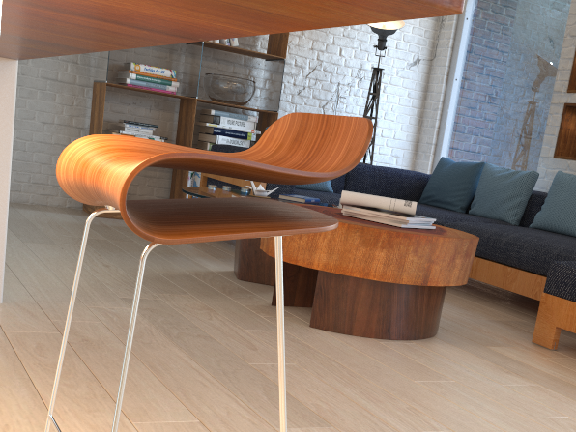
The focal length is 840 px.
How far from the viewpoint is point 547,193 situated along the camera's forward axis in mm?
5635

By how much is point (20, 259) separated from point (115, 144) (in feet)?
9.29

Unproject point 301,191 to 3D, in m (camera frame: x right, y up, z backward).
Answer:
(0.09, 0.15, -5.59)

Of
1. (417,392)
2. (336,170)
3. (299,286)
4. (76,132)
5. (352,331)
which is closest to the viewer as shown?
(336,170)

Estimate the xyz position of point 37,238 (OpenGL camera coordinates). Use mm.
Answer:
(-1380, -132, -4759)

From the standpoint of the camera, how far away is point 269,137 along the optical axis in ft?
5.02

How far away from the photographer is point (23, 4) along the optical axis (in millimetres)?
1276

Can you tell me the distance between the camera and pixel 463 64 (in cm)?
739

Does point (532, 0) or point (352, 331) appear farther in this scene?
point (532, 0)

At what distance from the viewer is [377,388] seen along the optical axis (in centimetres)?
263

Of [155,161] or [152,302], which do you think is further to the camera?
[152,302]

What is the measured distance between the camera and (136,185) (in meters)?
6.67

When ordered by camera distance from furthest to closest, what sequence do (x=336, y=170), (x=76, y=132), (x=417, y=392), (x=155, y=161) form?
(x=76, y=132)
(x=417, y=392)
(x=336, y=170)
(x=155, y=161)

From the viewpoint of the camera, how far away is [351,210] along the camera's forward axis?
142 inches

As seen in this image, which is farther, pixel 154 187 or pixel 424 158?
pixel 424 158

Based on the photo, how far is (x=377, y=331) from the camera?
3.37m

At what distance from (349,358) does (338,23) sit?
7.06ft

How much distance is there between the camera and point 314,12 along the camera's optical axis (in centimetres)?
91

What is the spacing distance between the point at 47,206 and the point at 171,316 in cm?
342

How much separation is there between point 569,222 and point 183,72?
317 centimetres

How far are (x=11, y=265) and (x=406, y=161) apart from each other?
4535 millimetres

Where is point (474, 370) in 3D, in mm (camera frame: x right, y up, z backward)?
(690, -570, -3053)

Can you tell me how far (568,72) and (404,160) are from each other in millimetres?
2071
